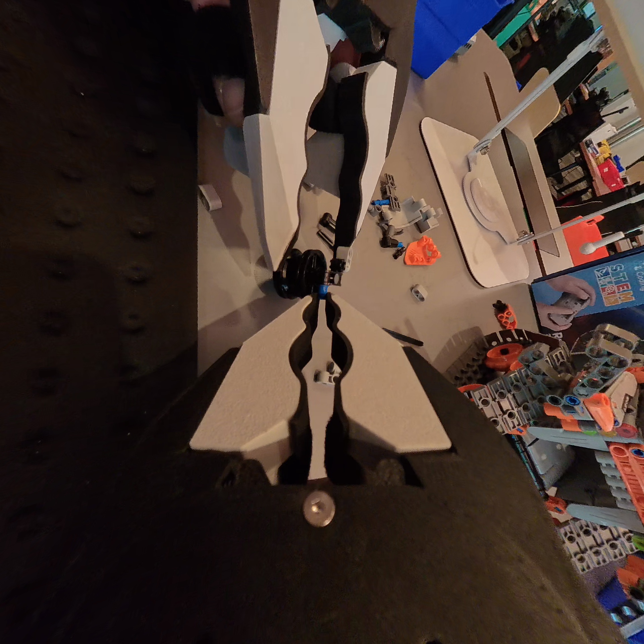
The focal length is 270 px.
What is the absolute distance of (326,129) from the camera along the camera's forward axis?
0.157 metres

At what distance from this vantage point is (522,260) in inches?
15.42

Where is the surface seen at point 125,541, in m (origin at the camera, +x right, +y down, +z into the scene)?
(-0.035, 0.039, 0.048)

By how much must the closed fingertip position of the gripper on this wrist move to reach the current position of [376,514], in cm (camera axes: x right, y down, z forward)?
(0.9, 5.0, -10.4)

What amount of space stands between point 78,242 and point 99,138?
0.052 meters

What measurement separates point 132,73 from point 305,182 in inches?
4.40

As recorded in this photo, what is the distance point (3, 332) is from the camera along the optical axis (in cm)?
9.2

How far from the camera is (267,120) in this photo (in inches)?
4.06

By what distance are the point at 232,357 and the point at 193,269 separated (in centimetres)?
6.8

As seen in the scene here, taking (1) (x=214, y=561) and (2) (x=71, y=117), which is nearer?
(1) (x=214, y=561)

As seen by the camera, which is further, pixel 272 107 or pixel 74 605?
pixel 272 107

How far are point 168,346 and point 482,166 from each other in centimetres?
47.0

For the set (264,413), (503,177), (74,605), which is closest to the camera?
(74,605)

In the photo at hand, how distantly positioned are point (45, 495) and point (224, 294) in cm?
10.5

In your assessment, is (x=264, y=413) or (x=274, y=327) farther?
(x=274, y=327)

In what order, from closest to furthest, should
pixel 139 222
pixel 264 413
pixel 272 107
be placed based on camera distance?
pixel 264 413
pixel 272 107
pixel 139 222

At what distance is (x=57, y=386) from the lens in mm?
96

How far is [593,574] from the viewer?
29.4cm

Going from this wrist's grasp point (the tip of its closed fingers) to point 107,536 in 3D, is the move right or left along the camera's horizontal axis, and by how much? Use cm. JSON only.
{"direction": "left", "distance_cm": 3.9}

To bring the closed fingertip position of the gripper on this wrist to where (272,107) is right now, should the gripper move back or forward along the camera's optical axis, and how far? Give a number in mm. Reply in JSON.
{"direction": "back", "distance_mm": 51}

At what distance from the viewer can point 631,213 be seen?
1.782 metres

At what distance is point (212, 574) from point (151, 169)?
158 mm

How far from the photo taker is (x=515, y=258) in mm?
380

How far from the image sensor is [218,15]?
10.7 cm

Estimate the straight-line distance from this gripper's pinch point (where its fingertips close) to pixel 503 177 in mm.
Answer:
469

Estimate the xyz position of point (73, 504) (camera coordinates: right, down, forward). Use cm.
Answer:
(-8.4, 6.2, 9.1)

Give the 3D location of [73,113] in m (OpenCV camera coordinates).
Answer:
(-0.109, -0.091, 0.119)
